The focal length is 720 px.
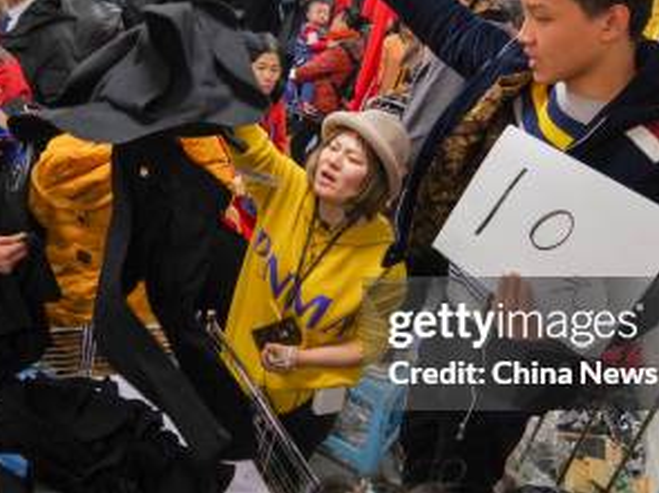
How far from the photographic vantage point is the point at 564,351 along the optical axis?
1.75 metres

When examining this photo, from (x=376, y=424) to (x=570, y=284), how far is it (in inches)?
56.9

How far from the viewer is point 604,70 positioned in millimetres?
1525

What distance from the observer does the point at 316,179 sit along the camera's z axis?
1.77m

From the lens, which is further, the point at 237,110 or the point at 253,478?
the point at 253,478

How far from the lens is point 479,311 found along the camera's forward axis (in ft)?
5.60

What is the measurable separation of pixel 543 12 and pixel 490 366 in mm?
856

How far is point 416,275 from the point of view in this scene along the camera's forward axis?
197cm

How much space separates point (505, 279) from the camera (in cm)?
155

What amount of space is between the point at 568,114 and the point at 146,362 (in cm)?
101

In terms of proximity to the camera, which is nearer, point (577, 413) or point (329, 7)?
point (577, 413)

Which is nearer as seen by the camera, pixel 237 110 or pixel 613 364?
pixel 237 110

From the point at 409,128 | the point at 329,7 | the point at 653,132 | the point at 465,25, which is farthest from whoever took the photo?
the point at 329,7

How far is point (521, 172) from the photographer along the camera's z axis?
4.95 ft

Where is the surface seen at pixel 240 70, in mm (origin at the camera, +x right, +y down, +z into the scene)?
(-147, -288, 1137)

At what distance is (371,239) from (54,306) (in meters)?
0.89

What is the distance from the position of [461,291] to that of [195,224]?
0.75 m

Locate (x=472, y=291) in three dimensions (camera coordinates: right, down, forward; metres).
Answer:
(0.32, 0.10, 1.73)

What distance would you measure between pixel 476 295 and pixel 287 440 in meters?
0.55

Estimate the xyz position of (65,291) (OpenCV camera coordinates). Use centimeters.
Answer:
(-74, 12, 193)

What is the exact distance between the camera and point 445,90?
2237 millimetres

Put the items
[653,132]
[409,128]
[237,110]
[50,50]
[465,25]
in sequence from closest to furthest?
[237,110]
[653,132]
[465,25]
[409,128]
[50,50]

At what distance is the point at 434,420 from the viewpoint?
2.06 m
